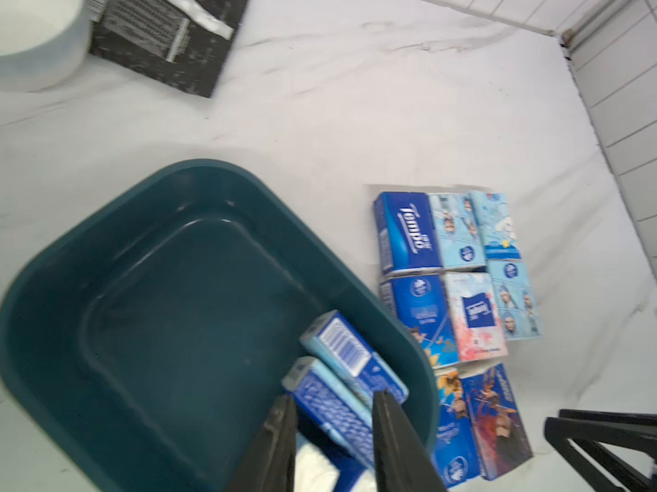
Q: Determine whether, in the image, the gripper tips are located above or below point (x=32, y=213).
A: below
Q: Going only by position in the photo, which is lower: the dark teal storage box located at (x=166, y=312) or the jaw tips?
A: the jaw tips
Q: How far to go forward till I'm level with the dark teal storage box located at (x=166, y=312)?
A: 11.4 cm
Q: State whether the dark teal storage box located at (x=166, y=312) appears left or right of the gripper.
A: left
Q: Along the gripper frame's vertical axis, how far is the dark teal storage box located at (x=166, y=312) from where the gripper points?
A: down 6.4 cm
